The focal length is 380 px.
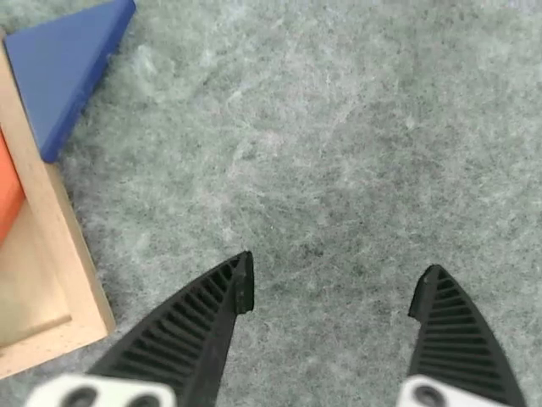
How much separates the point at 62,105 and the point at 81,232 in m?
0.048

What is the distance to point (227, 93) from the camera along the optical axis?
15.3 centimetres

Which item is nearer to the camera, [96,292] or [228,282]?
[228,282]

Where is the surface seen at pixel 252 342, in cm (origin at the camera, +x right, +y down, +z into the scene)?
(-0.6, 5.6, 14.9)

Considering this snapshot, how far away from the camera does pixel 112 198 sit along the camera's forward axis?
0.489ft

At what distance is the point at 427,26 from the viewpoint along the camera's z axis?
159mm

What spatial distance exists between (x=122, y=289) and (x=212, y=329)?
0.067 metres

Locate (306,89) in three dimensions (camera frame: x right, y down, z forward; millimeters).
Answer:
(16, -44, 155)

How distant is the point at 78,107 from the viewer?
0.145m

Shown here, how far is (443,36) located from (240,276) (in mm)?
129

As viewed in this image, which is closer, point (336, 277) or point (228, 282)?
point (228, 282)

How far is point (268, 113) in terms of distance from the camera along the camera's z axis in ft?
0.504

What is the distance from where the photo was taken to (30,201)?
140mm

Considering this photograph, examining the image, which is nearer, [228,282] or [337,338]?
[228,282]

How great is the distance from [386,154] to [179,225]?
0.286ft

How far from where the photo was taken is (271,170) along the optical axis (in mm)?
153

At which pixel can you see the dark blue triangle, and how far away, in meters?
(64, 64), 0.142 meters

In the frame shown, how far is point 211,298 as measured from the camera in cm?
10.6

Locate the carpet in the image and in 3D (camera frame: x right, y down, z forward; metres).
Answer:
[340, 126], at (0.029, -0.029, 0.155)
